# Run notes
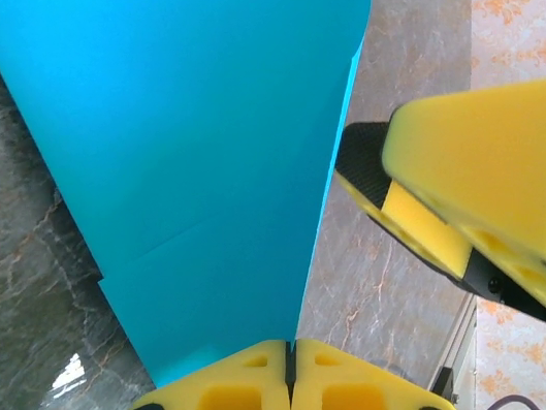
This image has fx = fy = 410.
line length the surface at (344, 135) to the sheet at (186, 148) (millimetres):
55
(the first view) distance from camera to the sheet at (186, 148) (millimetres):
84
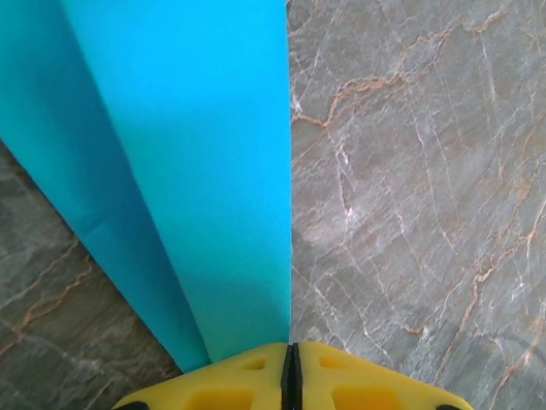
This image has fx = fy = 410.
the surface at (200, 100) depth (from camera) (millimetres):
71
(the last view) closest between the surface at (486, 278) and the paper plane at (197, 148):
paper plane at (197, 148)
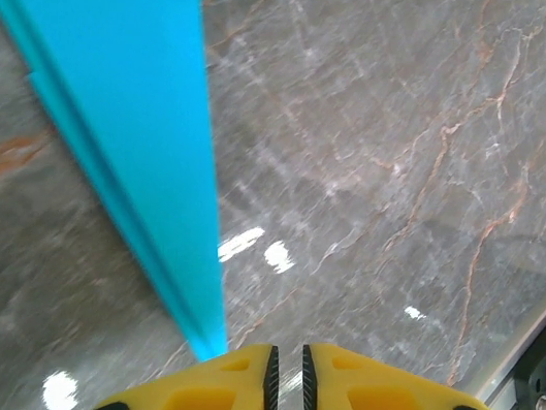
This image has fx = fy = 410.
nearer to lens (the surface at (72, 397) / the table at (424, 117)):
surface at (72, 397)
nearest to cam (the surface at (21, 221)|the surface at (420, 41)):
surface at (21, 221)
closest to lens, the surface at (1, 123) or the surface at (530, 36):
surface at (1, 123)
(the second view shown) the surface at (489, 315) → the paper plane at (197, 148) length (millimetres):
147
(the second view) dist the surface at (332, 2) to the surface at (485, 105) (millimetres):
77
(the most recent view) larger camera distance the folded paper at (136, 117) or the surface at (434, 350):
surface at (434, 350)
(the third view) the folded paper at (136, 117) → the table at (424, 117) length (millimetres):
117
